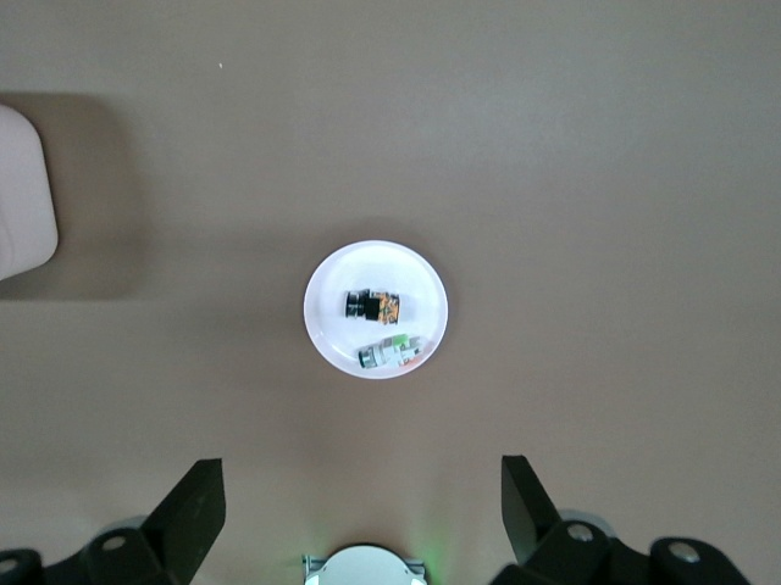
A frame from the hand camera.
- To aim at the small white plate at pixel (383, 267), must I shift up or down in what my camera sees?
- Up
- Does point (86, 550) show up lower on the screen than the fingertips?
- Yes
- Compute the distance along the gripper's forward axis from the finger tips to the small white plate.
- 44.5 cm
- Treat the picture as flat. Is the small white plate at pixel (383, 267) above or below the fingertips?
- Above
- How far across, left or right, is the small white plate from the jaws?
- 0.3 cm to the right
